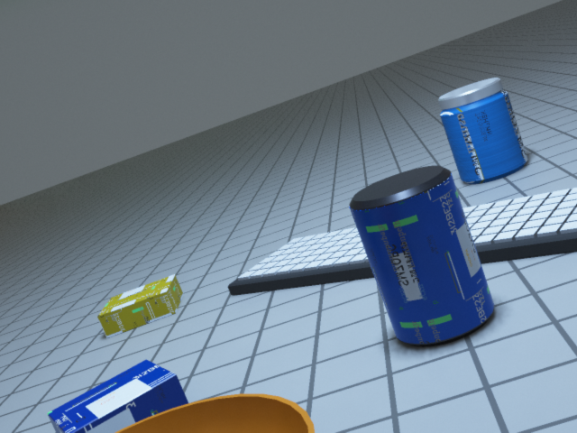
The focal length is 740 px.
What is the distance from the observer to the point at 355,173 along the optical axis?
1.28 metres

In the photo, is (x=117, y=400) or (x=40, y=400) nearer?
(x=117, y=400)

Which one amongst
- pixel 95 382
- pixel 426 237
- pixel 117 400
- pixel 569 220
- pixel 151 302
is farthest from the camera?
pixel 151 302

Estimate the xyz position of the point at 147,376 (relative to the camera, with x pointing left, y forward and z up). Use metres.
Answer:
(0.109, 0.574, -0.123)

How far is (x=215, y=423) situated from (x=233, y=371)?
0.17 m

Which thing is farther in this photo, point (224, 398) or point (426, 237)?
point (426, 237)

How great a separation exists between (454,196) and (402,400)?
0.14m

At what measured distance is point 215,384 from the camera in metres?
0.58

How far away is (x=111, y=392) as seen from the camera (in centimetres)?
56.9

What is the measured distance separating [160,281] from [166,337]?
5.29 inches

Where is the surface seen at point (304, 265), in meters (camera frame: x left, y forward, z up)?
(-0.016, 0.756, -0.050)

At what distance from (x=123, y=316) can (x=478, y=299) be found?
1.503 ft

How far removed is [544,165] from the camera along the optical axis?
2.813 ft

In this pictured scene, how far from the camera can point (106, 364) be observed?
73.8 cm

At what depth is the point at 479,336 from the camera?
489 millimetres

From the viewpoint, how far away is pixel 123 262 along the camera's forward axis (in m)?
1.27

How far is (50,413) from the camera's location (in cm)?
57.5
